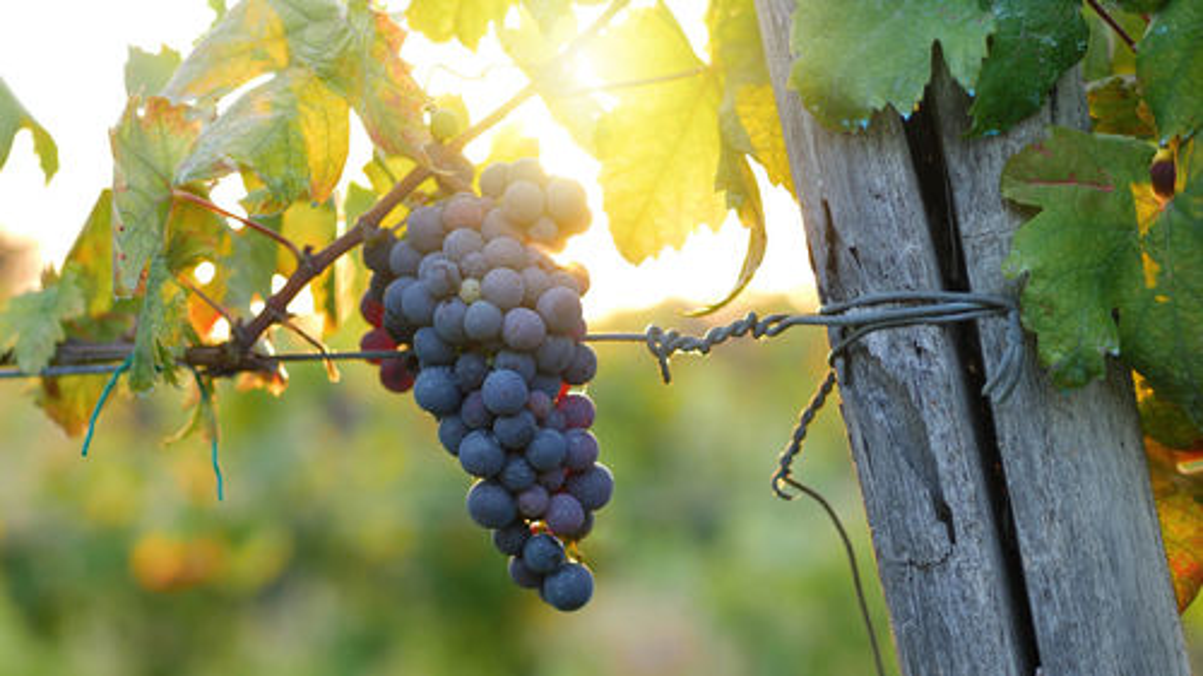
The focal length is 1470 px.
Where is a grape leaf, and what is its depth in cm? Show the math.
Location: (1076, 244)
Endpoints: (1069, 383), (1081, 133)
Span in pixels = sqrt((1081 - 1069)^2 + (383 - 133)^2) = 250 px
Actual span ≈ 8.9 cm
Depth = focal length * actual span / span in pixels = 1470 * 8.9 / 250 = 52.3 cm
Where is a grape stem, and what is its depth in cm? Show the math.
Location: (244, 222)
Endpoints: (174, 191), (304, 253)
Span in pixels = sqrt((304 - 174)^2 + (253 - 191)^2) = 144 px
Actual span ≈ 6.1 cm
Depth = focal length * actual span / span in pixels = 1470 * 6.1 / 144 = 62.3 cm
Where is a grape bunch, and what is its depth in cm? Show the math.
Location: (501, 362)
Endpoints: (463, 193), (559, 607)
Span in pixels = sqrt((559 - 463)^2 + (607 - 193)^2) = 425 px
Actual span ≈ 16.3 cm
Depth = focal length * actual span / span in pixels = 1470 * 16.3 / 425 = 56.4 cm
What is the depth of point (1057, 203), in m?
0.521
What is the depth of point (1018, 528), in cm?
52.9
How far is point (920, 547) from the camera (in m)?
0.536
